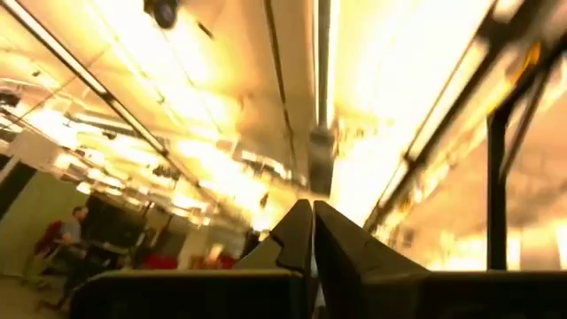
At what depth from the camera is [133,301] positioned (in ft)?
0.115

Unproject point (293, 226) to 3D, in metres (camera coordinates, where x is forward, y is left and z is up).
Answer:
(0.080, -0.002, -0.018)

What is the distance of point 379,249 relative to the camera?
67 millimetres

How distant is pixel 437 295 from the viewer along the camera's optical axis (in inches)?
1.39

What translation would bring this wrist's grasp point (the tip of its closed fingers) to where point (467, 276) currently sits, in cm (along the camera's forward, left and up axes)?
(-7.5, -1.2, 0.5)

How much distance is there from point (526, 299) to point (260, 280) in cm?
3.4

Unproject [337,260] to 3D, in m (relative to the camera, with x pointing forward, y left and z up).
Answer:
(0.071, -0.013, -0.024)

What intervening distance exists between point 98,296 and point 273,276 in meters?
0.022

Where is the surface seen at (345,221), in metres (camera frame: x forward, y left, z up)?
(0.084, -0.017, -0.017)

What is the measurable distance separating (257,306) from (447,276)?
0.024m

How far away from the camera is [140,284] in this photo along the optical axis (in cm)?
3.5

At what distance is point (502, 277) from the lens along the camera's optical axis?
0.115ft

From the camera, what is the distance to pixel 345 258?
0.065 metres

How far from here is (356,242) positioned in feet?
0.232

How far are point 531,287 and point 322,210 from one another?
62 millimetres

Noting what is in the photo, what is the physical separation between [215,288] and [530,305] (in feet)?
0.130

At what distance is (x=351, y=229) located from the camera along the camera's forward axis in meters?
0.078

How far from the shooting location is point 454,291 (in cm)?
3.5

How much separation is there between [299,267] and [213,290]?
27mm
